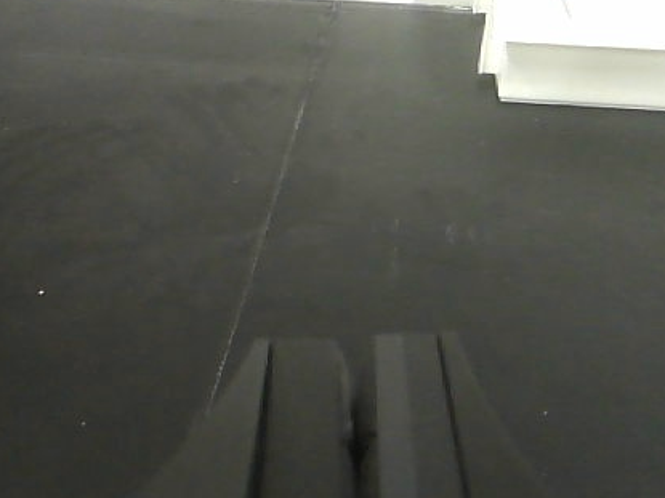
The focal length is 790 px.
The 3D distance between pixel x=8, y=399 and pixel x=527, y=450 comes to 20.1 cm.
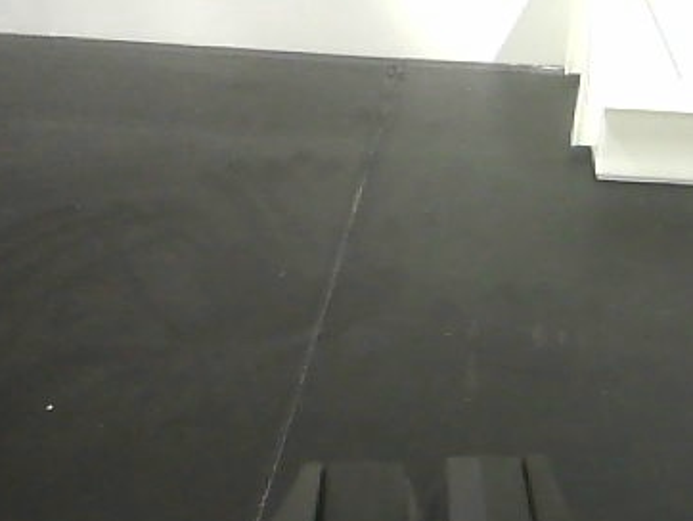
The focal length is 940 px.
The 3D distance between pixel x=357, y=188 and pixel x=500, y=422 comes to 21.0 cm.
